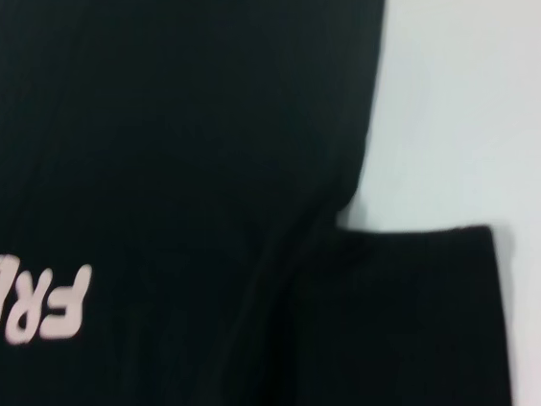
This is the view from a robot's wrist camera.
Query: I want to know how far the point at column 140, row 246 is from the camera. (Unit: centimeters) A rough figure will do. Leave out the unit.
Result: 38
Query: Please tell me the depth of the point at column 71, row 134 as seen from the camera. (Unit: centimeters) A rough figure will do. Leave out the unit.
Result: 46
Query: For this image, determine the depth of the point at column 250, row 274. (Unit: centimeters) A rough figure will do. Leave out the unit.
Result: 33
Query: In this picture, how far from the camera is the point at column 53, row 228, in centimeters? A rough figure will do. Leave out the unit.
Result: 43
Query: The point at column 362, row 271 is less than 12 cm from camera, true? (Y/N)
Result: N
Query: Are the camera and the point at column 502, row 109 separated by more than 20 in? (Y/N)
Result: N
